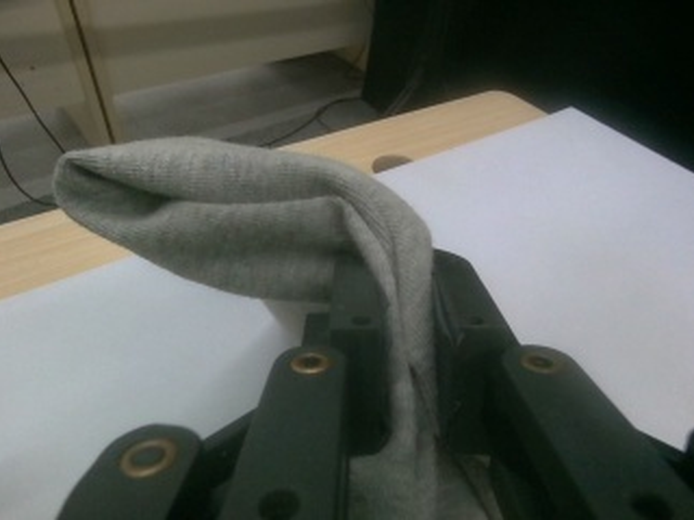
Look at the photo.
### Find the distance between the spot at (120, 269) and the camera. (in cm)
30.4 cm.

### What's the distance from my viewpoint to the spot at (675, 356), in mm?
300 mm.

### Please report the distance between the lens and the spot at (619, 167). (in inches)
18.1 in.

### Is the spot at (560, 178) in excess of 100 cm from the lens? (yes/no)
No.

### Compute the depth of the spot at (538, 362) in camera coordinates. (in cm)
7.3 cm.

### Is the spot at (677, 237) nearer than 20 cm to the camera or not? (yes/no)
No.

